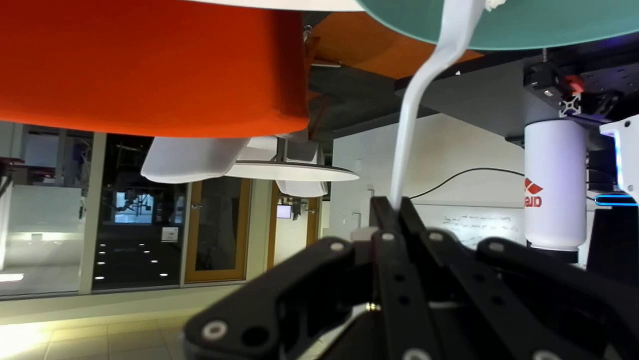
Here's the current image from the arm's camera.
I want to know how far the spot at pixel x=302, y=280 is from the camera. Answer in metres.
0.10 meters.

In this picture, how far from the camera is the spot at pixel x=438, y=131 in metres?
2.90 meters.

The spot at pixel x=61, y=253 vs the white bottle at x=555, y=165: is the first one nearer the camera?
Nope.

Could you estimate how far the spot at pixel x=253, y=53 is from the camera in metres?
0.61 meters.

